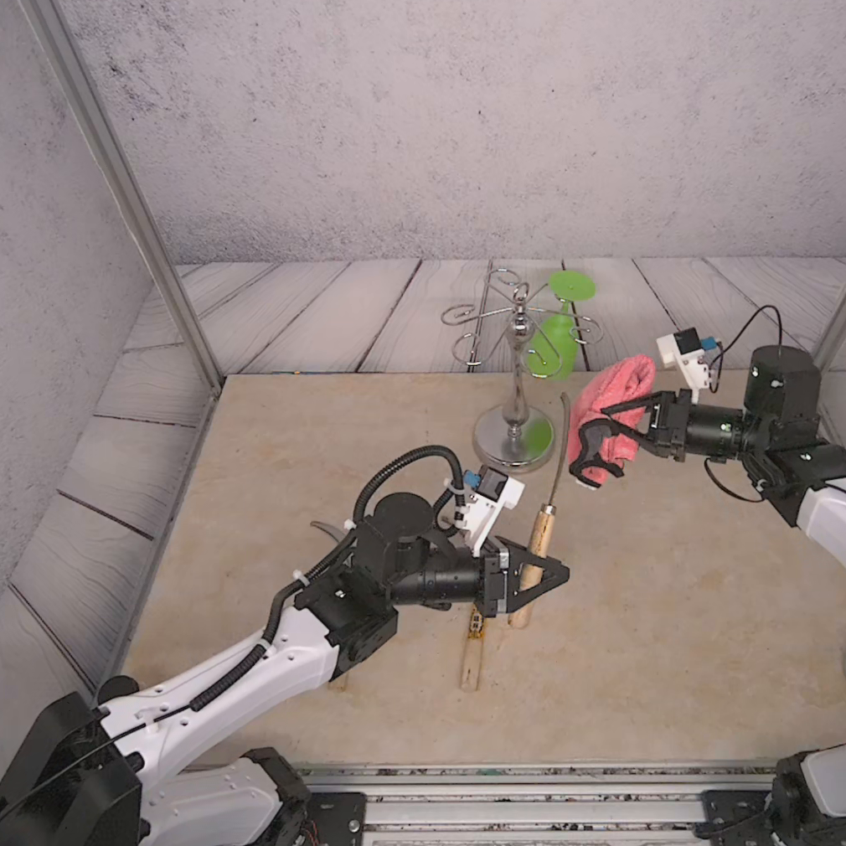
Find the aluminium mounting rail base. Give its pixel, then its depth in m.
(420, 833), 0.756 m
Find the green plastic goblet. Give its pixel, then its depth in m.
(558, 335), 1.007 m
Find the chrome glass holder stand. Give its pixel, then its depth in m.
(516, 433), 1.114 m
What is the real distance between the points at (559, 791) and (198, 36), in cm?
106.4
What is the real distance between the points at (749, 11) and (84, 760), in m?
1.033
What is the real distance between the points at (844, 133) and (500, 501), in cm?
76.3
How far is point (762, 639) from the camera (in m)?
0.901
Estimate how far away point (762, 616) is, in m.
0.929
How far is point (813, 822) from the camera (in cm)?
64.5
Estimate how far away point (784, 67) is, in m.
0.854
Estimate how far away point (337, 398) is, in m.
1.218
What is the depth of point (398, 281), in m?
1.112
